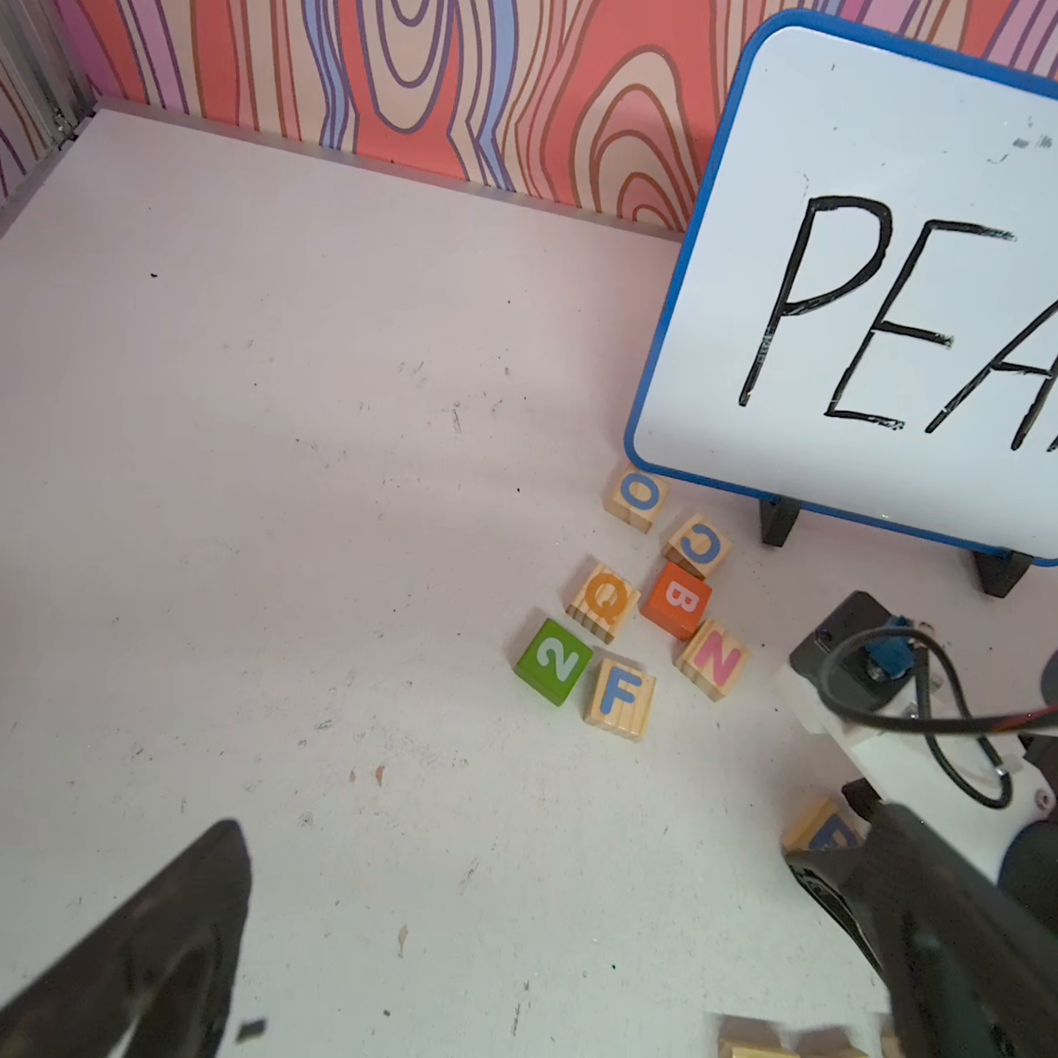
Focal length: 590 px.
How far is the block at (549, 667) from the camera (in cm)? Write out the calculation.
Actual span ≈ 3.3 cm
Opposite edges: (534, 689), (573, 635)
Span in the image = √((573 - 534)² + (689 - 635)²) = 67 px
Distance from the camera = focal length · actual span / span in the image = 590 · 3.3 / 67 = 29.1 cm
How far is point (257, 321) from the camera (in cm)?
38.8
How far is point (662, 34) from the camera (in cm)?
41.6
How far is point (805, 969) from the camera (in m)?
0.273
